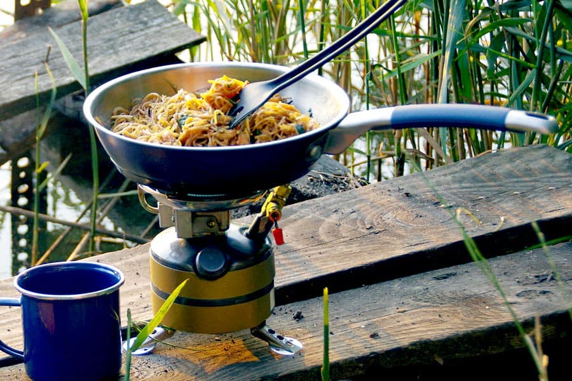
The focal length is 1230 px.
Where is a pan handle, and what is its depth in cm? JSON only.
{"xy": [436, 120], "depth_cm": 90.4}
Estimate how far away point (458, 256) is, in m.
1.12
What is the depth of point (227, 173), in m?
0.88
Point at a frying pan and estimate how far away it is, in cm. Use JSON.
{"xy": [271, 154], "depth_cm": 87.6}
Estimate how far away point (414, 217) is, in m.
1.18
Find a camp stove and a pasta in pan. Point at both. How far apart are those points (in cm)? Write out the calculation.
Camp stove: pixel (217, 263), depth ≈ 94.8 cm
Pasta in pan: pixel (208, 117), depth ≈ 93.1 cm
Gap in the image plane ≈ 11.2 cm
Depth gap = 94.8 - 93.1 = 1.7 cm
Straight-line distance = √(gap in the image plane² + depth gap²) = √(11.2² + 1.7²) = 11.3 cm
